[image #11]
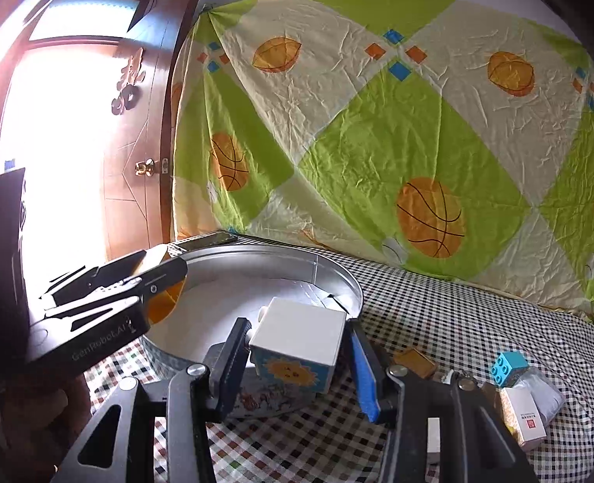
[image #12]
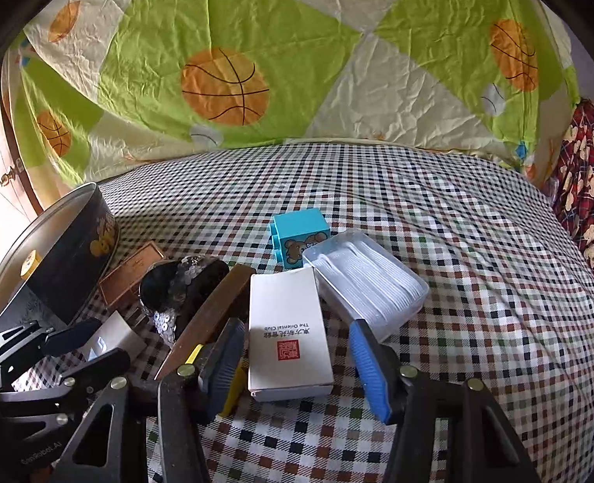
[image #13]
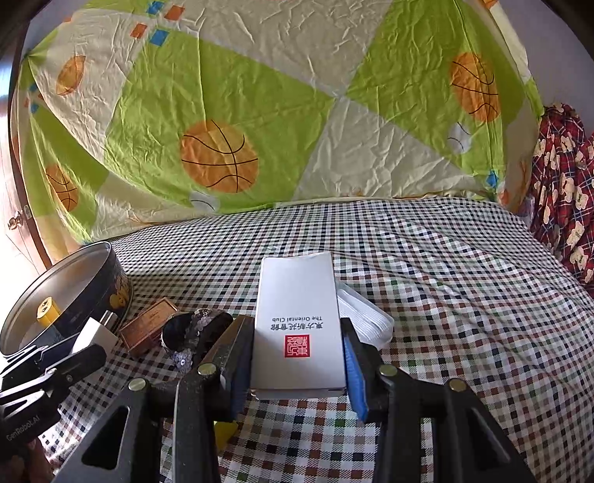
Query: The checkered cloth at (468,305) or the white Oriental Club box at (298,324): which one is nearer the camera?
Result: The white Oriental Club box.
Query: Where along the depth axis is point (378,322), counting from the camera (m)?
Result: 0.173 m.
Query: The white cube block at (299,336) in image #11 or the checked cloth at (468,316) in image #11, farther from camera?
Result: The checked cloth.
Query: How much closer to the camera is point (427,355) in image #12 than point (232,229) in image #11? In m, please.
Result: 0.538 m.
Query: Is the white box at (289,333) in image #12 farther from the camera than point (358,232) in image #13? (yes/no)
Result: No.
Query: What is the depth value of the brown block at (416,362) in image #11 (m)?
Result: 0.206 m.
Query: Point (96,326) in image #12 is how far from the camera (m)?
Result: 0.126 m.
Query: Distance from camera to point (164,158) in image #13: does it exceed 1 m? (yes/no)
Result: No.
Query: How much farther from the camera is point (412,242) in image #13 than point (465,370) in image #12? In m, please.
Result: 0.203 m.
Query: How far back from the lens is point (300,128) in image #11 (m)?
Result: 0.502 m.
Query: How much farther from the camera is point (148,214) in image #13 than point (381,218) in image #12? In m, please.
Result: 0.280 m.
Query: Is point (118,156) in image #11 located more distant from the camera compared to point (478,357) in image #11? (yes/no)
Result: Yes.
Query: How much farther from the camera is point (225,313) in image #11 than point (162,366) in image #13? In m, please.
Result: 0.122 m.
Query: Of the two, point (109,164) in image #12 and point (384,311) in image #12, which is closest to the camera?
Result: Point (384,311) in image #12.
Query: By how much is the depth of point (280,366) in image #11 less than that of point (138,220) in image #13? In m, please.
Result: 0.411 m.
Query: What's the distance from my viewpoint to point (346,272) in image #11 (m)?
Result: 0.298 m.
